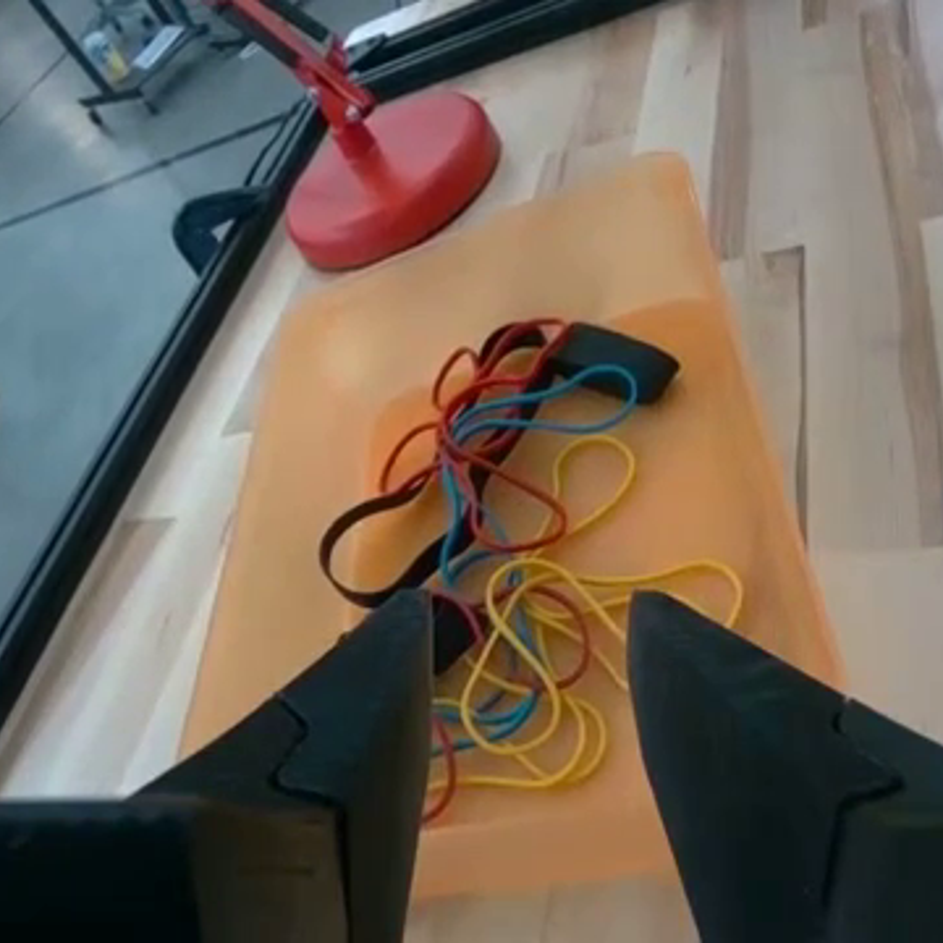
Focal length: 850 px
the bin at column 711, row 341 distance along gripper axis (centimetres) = 25.2
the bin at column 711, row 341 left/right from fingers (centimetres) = right by 9.4
